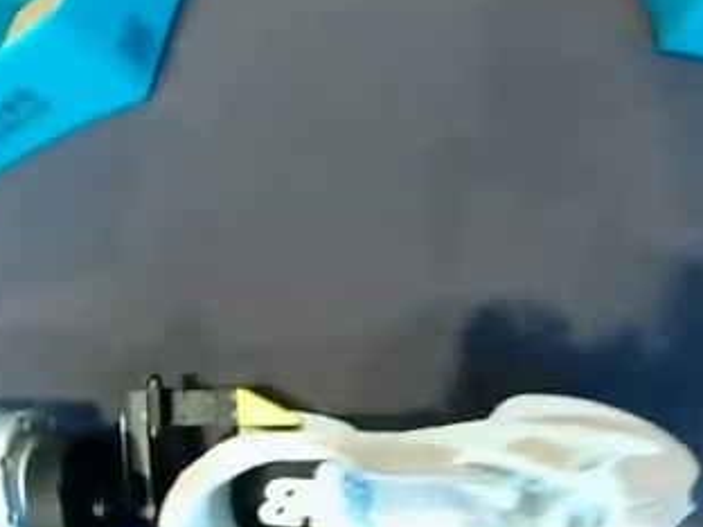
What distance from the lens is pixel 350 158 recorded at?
1.043 feet

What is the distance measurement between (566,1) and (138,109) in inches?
13.97

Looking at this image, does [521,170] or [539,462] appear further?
[521,170]

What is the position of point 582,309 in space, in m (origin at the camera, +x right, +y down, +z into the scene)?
(0.140, 0.025, 0.264)

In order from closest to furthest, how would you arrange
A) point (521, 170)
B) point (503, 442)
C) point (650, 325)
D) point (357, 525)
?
point (357, 525) < point (503, 442) < point (650, 325) < point (521, 170)

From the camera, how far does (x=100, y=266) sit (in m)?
0.356

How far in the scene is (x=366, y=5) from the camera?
34.6cm

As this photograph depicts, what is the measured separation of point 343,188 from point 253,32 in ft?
0.583

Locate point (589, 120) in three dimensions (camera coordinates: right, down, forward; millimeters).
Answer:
(151, -106, 287)

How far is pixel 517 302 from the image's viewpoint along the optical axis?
10.82 inches

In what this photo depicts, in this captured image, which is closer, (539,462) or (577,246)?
(539,462)

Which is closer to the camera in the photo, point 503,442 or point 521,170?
point 503,442

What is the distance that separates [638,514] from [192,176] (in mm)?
364

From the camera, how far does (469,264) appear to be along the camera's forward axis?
28.6 cm

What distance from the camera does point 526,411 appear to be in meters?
0.245

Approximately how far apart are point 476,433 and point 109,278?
0.998ft

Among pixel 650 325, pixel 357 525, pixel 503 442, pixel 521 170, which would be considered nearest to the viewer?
pixel 357 525

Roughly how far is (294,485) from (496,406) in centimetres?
13.0

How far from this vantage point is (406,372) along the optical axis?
0.282 meters

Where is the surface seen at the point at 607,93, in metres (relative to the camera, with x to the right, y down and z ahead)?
(0.166, -0.131, 0.288)

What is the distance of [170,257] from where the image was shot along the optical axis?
0.338 m

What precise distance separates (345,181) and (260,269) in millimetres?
79

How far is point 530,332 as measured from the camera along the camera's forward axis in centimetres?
26.9
